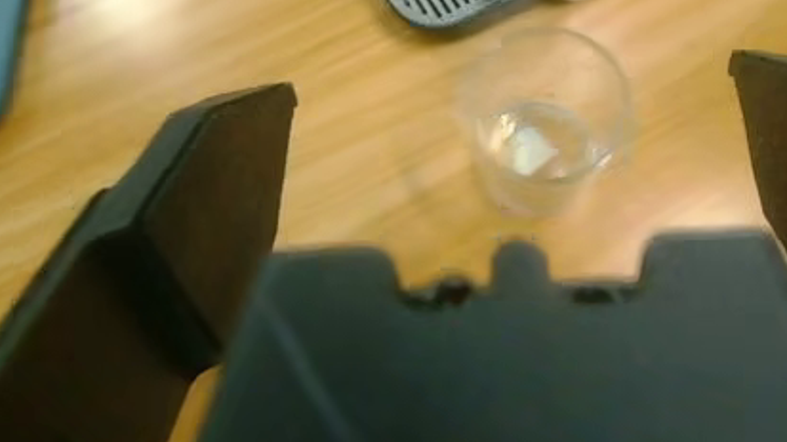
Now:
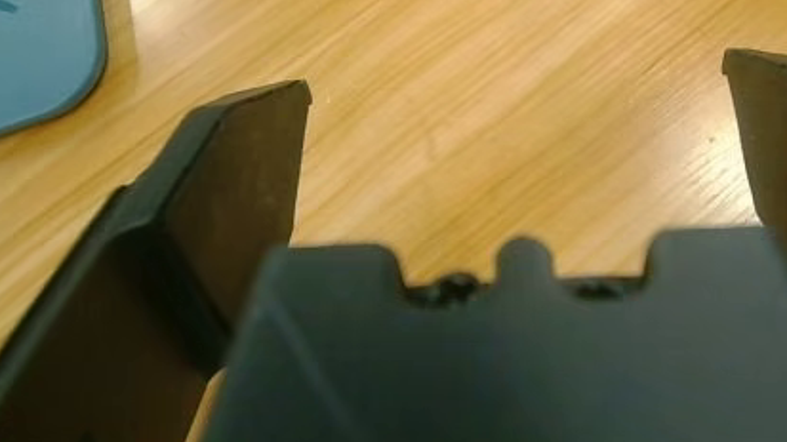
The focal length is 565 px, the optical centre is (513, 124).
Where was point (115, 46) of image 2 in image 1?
[18, 97]
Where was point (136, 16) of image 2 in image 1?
[46, 71]
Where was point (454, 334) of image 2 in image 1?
on the gripper
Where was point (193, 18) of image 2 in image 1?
[98, 83]
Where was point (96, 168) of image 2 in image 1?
out of view
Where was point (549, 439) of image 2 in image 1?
on the gripper
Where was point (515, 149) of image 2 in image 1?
hidden
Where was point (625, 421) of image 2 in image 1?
on the gripper
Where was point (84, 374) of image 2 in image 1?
on the gripper
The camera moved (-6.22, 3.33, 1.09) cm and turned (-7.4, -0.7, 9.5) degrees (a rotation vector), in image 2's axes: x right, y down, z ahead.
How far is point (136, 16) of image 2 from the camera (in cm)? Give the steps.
Same point in image 1: (46, 71)
Lens distortion: small
Corrected for the turn = (46, 71) rotated by (7.4, 0.7, -9.5) degrees = (44, 76)
Parallax in x = 44 − 136 = -92 px
Pixels from centre = 44 − 513 = -469 px
Depth = (focal length × move right − pixels from centre × move ahead) ÷ parallax = (565 × (-6.22) − (-469) × 1.09) ÷ (-92) = (-3514.3 − (-511.21)) ÷ (-92) = -3003.09 ÷ (-92) = 32.6 cm
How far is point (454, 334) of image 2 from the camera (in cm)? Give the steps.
Same point in image 1: it moves with the camera, so can't triangulate
Estimated depth ≈ 5.0 cm
